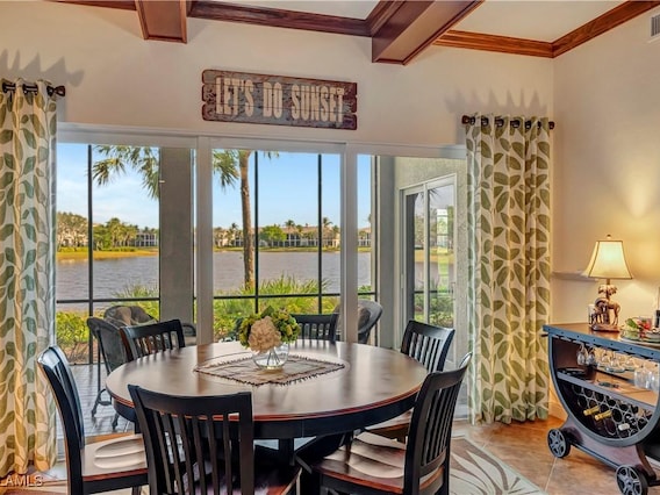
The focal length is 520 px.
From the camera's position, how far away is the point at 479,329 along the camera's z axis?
3.93 m

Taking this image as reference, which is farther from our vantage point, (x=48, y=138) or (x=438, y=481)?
(x=48, y=138)

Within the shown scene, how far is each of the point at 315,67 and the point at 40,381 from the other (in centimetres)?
278

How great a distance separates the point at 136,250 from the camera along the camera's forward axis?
3583 mm

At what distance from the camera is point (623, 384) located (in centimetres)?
314

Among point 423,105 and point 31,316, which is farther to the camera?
point 423,105

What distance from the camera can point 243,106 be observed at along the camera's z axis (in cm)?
362

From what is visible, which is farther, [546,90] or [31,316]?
[546,90]

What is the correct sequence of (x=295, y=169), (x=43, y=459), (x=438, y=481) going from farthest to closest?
1. (x=295, y=169)
2. (x=43, y=459)
3. (x=438, y=481)

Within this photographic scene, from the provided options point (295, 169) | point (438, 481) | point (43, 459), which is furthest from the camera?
point (295, 169)

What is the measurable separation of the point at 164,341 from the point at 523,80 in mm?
3368

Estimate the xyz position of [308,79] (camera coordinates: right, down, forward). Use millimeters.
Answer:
(-155, -1212, 3724)

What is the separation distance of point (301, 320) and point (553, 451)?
187 cm

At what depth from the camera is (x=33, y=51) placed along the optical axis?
129 inches

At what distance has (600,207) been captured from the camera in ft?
12.3

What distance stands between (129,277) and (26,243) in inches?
26.2

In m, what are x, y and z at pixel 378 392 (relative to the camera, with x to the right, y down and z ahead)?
(0.20, 0.59, 2.09)

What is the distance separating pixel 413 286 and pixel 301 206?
3.69 feet

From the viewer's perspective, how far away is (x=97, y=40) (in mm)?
3385

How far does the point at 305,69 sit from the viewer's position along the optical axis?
3.73m

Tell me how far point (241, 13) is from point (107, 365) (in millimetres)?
2511

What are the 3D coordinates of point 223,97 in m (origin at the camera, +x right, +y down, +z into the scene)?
(-0.74, -1.04, 3.58)

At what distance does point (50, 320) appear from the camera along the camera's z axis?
10.9 feet
